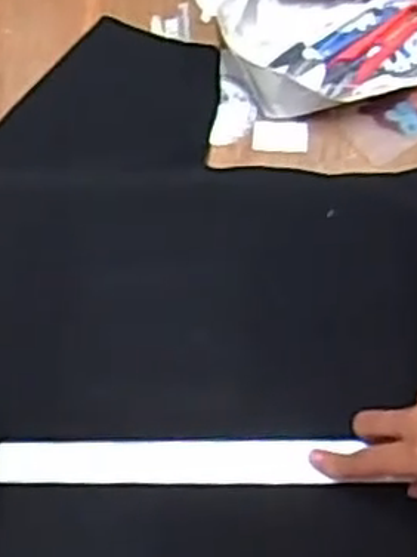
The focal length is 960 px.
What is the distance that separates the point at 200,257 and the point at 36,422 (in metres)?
0.158

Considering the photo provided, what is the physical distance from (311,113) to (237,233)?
0.608 ft

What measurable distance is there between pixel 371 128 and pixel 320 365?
0.250m

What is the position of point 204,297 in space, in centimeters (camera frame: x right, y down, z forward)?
(-0.3, 1.3, 65.5)

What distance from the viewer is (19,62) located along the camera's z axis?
2.689ft

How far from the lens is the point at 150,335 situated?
0.645m

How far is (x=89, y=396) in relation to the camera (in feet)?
2.072

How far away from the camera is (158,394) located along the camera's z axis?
2.078ft

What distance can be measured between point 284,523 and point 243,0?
0.427 m

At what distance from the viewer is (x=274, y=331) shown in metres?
0.653

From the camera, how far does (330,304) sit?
0.660 m

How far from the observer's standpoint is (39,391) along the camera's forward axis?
2.074ft

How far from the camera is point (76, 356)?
637mm

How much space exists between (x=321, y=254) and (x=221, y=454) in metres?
0.155

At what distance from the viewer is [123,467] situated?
2.059 ft

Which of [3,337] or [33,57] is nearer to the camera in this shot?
[3,337]

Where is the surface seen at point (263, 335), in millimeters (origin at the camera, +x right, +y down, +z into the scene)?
(38, 39, 653)

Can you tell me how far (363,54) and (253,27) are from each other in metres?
0.094

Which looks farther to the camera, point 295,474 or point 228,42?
point 228,42

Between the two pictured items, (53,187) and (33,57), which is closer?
(53,187)

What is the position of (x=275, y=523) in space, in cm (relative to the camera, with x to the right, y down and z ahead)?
(5.3, 19.5, 75.6)
